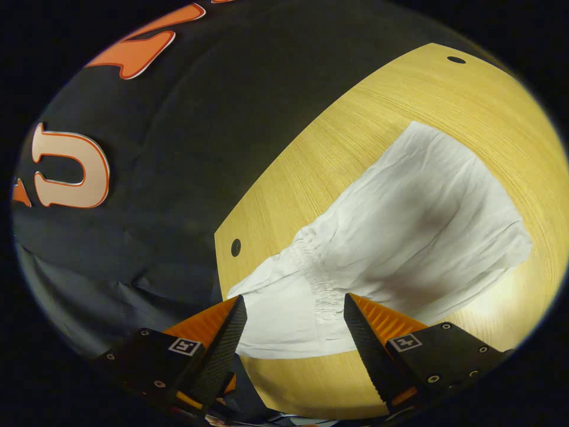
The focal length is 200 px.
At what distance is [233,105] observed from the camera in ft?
1.006

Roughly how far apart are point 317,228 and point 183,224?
48.2 cm

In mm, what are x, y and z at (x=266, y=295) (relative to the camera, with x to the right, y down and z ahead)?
(-38, 188, 353)

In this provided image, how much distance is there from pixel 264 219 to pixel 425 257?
15.91 inches

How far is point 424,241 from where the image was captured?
0.530 feet

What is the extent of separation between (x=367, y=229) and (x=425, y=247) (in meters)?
0.083

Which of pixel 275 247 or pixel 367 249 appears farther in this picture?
pixel 275 247

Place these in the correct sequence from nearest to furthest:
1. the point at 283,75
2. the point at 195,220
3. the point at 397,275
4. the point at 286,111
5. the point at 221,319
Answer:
the point at 221,319
the point at 397,275
the point at 283,75
the point at 286,111
the point at 195,220

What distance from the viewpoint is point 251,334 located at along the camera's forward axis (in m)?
0.344

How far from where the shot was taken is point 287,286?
0.317 metres

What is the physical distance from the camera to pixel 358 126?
322 millimetres

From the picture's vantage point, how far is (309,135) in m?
0.424

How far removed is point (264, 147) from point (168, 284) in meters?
0.718

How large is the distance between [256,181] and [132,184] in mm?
358

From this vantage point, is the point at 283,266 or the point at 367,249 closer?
the point at 367,249

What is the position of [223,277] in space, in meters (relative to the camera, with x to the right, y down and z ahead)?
(-0.224, 0.263, 0.627)

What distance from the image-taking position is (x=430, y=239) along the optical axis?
0.155 meters

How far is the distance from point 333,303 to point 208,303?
0.719m

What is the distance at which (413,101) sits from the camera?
0.226m

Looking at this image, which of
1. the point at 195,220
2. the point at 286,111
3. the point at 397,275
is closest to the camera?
the point at 397,275

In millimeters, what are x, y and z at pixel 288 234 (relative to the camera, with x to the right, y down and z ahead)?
(10, 53, 417)

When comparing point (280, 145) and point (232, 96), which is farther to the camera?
point (280, 145)

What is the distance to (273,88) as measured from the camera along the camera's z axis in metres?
0.299
